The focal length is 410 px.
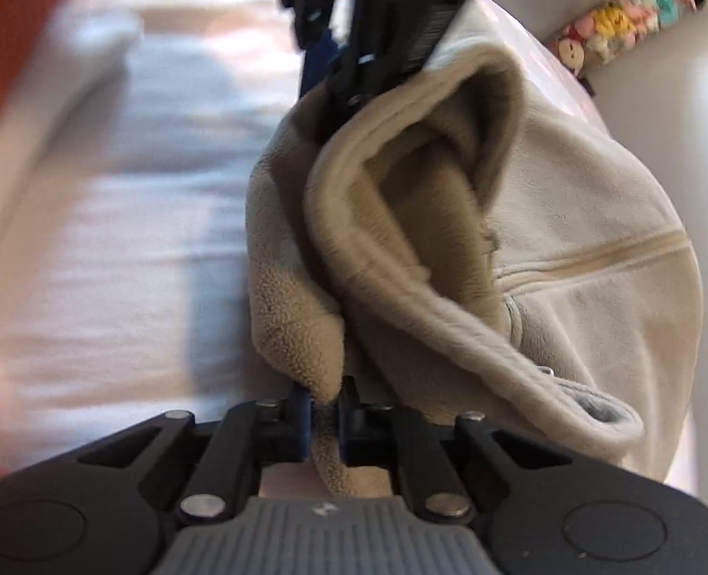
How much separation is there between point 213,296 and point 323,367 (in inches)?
3.00

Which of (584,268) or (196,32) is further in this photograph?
(584,268)

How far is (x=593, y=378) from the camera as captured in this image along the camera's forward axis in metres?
0.268

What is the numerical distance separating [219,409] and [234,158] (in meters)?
0.124

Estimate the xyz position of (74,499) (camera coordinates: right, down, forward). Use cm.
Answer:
(-4.5, 3.5, 5.0)

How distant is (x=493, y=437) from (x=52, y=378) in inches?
5.70

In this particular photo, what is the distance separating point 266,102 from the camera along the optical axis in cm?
22.5

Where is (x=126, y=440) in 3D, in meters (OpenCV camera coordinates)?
(-0.047, 0.032, 0.074)

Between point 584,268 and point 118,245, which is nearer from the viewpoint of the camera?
point 118,245

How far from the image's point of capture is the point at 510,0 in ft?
4.973

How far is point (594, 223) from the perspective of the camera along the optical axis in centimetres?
31.5

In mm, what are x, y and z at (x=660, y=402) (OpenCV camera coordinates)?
(276, 101, 287)

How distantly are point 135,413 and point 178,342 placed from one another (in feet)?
0.113

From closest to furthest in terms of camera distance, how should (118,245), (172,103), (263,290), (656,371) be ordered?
(263,290) → (118,245) → (172,103) → (656,371)

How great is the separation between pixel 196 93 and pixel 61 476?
0.204m

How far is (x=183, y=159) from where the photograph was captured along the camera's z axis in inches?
7.20

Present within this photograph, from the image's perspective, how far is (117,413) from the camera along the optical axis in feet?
0.433

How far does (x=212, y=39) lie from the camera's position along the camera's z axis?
218 mm

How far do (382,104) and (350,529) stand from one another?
0.130 m

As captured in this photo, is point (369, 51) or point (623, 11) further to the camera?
point (623, 11)

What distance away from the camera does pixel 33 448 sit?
0.355 feet

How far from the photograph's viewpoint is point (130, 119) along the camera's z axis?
0.563 ft

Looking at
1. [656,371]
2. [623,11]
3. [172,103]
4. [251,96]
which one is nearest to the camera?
[172,103]
